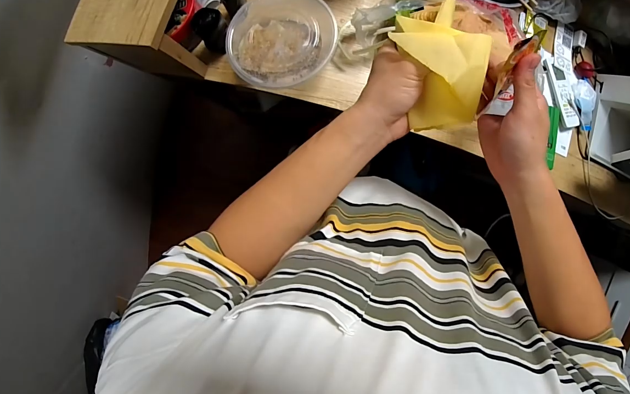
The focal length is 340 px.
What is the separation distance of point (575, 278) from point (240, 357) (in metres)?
0.330

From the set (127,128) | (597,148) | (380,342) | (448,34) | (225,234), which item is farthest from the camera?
(127,128)

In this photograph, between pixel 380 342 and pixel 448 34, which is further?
pixel 448 34

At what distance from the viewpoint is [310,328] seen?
0.204 meters

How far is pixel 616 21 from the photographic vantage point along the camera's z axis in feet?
1.403

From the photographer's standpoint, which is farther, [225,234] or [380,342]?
[225,234]

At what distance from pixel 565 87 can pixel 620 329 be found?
1220mm

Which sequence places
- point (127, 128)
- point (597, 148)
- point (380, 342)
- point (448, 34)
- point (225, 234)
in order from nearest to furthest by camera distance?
point (380, 342) < point (448, 34) < point (225, 234) < point (597, 148) < point (127, 128)

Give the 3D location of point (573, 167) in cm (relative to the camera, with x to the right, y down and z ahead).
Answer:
(55.9, -8.2, 58.2)

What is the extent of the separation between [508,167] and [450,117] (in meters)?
0.071

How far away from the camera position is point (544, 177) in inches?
10.19

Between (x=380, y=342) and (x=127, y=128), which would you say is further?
(x=127, y=128)

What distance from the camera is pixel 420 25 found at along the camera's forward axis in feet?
0.924

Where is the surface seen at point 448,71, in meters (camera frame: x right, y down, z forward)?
(0.109, -0.111, 0.261)

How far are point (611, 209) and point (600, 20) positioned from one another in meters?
0.468

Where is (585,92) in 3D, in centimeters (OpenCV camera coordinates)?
(55.2, -24.6, 52.1)

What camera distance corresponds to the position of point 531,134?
0.795ft

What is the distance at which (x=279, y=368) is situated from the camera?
0.177 metres

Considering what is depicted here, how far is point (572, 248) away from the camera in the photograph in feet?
0.885

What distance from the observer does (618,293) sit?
1.035m

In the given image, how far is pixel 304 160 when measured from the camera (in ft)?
1.096

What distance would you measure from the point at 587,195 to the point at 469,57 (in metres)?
0.593

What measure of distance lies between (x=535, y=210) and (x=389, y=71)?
19.2 centimetres
